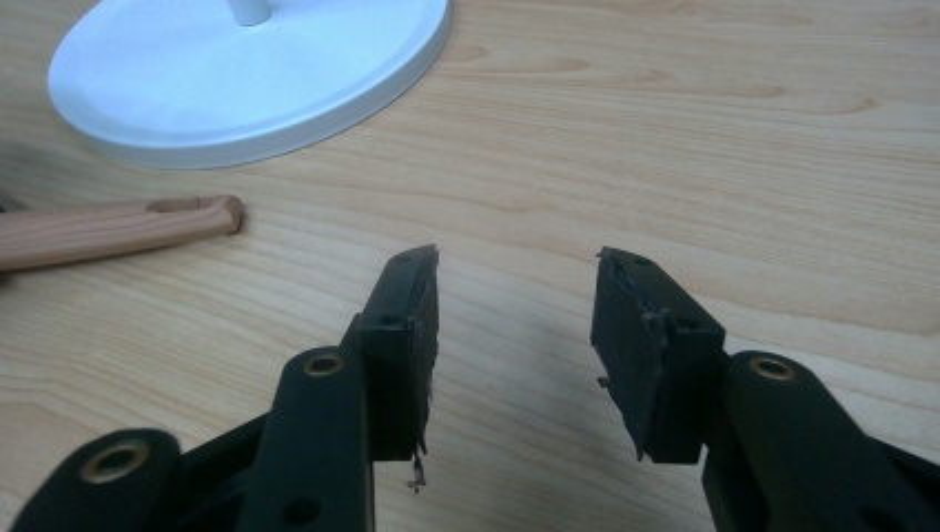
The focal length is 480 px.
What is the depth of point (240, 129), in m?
0.203
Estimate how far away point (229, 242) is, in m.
0.183
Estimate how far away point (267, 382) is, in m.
0.149
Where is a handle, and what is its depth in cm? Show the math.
Pixel: (47, 238)
Edges: (118, 204), (123, 250)
Size in the image = sqrt((123 - 118)^2 + (250 - 204)^2) = 46 px
Physical size ≈ 1.7 cm
Depth = focal length * physical size / size in the image = 480 * 1.7 / 46 = 17.7 cm
